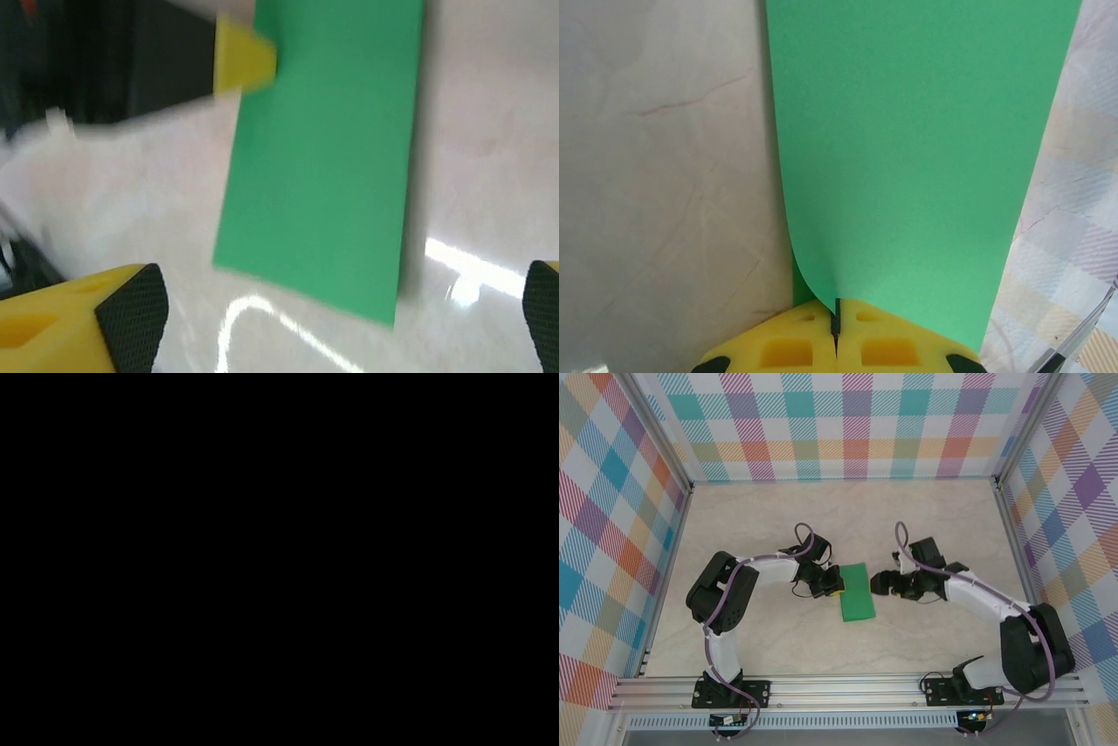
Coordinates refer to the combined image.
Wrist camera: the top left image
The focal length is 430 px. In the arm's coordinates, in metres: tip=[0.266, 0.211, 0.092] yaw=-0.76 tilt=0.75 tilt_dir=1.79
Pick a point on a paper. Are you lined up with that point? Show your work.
Paper: at (332, 132)
Going straight down, the gripper lands at: (478, 204)
Error right in the picture ≈ -0.067 m
Error up in the picture ≈ 0.024 m
Picture right, in the arm's axes = (cos(yaw), sin(yaw)) = (cos(-0.76), sin(-0.76)) = (0.725, -0.689)
Picture up, in the arm's axes = (-sin(yaw), cos(yaw)) = (0.689, 0.725)
Move = error right × picture right + error up × picture up = -0.067 × (0.725, -0.689) + 0.024 × (0.689, 0.725) = (-0.032, 0.064) m
Goal = tip + move = (0.266, 0.211) + (-0.032, 0.064) = (0.234, 0.275) m
Length of the move = √((-0.032)² + 0.064²) = 0.072 m
Lined up (within 0.02 m)? 0.072 ≥ 0.02, so no
